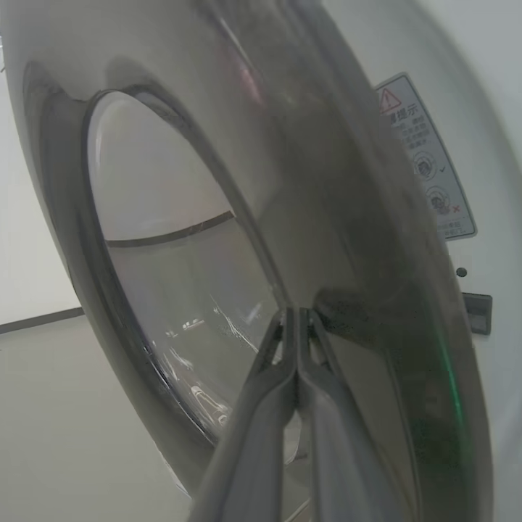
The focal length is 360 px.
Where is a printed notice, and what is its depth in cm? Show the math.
Position in the image: (400, 102)
Edges: (389, 80), (463, 236)
Size in pixels = sqrt((463 - 389)^2 + (236 - 80)^2) = 173 px
Physical size ≈ 8.7 cm
Distance from the camera = focal length * physical size / size in pixels = 360 * 8.7 / 173 = 18.1 cm
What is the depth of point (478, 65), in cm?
14.4
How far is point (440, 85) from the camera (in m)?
0.161
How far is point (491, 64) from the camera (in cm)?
13.9
